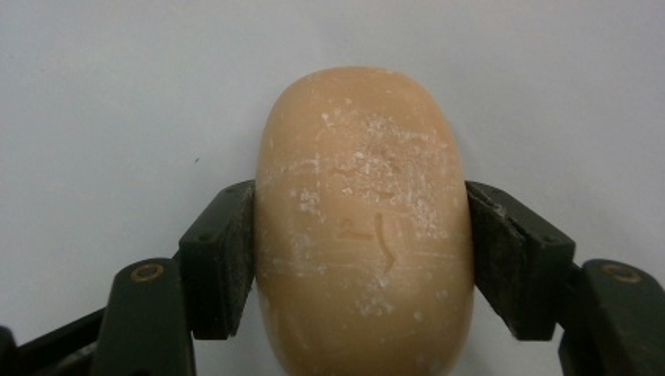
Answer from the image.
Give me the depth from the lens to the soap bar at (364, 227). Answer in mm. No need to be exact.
70

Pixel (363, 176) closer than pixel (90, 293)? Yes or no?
yes

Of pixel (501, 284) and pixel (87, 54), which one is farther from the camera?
pixel (87, 54)

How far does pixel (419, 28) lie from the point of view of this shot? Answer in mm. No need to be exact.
133

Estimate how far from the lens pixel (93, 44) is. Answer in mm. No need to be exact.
126

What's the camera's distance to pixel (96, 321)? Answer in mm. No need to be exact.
63

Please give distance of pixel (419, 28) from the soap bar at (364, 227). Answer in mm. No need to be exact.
98

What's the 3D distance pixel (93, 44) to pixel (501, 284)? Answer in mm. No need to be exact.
155

